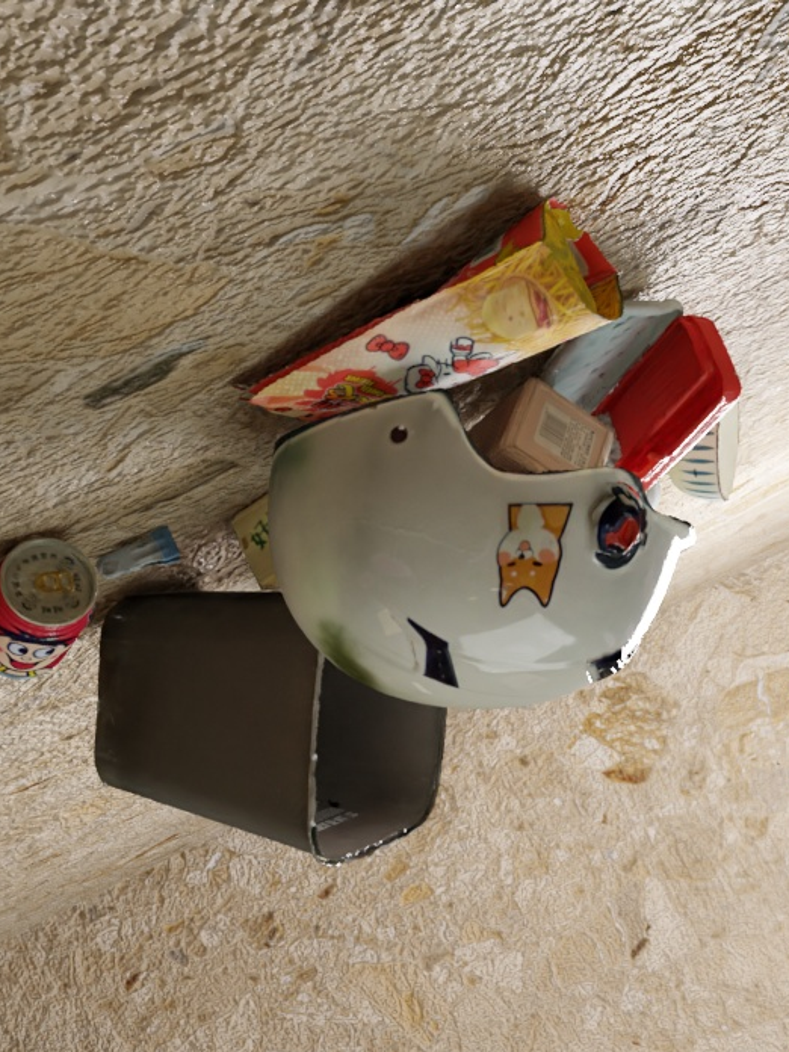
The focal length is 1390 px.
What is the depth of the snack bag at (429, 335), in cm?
78.9
